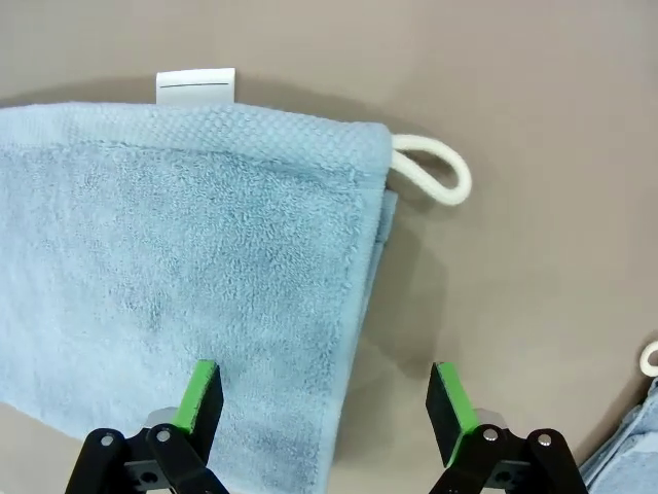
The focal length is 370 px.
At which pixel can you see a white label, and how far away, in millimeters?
[194,86], 115 millimeters

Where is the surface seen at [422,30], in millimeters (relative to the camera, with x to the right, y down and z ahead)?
(30, -75, 107)

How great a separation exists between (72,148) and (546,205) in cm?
18.7

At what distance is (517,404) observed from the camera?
160 millimetres

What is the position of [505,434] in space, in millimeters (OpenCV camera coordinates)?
(46, 48, 84)

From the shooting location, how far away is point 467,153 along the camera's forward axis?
0.12 metres

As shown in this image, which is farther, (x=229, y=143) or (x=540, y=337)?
(x=540, y=337)

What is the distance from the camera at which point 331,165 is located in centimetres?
11.4

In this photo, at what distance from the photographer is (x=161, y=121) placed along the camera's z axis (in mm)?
114

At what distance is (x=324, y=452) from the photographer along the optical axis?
15.0 cm

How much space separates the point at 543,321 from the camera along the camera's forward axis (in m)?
0.14

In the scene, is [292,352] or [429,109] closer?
[429,109]

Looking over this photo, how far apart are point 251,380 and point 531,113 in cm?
14.9

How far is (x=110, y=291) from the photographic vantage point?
0.459ft

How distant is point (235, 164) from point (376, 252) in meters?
0.06

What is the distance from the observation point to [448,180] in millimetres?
125

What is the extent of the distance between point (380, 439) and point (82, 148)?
18.8 centimetres
